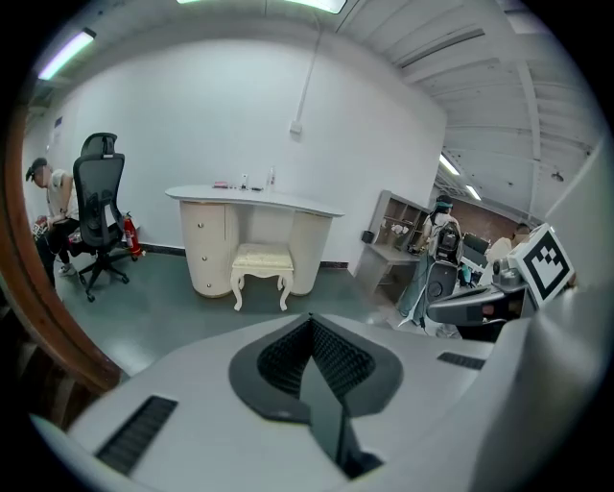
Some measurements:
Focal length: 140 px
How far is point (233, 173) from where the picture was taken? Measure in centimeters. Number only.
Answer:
105.4
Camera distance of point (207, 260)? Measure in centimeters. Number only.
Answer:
80.8
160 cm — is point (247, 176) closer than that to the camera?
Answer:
yes
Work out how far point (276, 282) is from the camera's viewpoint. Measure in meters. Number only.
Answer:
1.299
